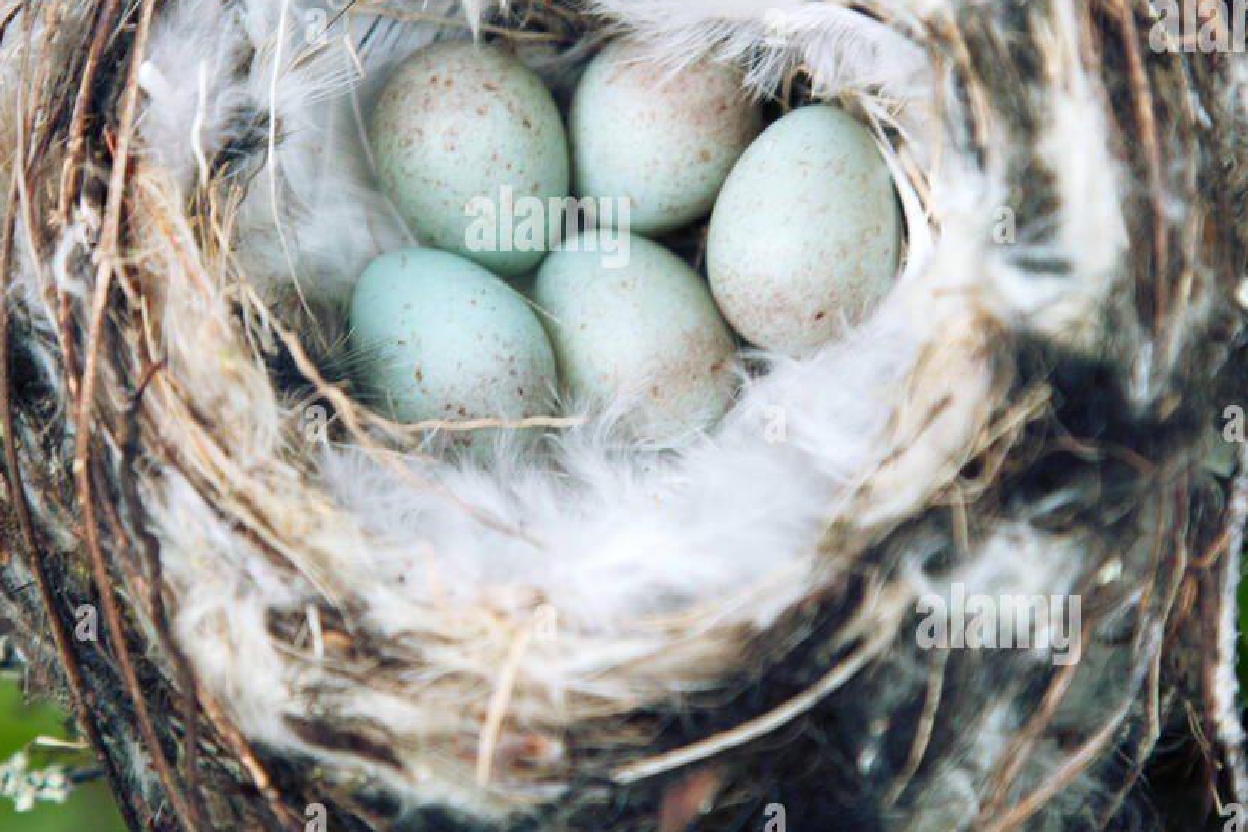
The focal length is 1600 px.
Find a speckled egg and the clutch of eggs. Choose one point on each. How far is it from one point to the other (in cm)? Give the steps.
Speckled egg: pixel (805, 233), depth ≈ 10.9 cm
Clutch of eggs: pixel (600, 237), depth ≈ 11.9 cm
Offset in the image plane ≈ 1.4 cm
Depth offset = 11.9 − 10.9 = 1.0 cm
Straight-line distance = √(offset in the image plane² + depth offset²) = √(1.4² + 1.0²) = 1.7 cm
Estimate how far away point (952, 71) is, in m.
0.097
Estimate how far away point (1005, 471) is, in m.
0.092
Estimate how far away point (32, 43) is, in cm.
10.5
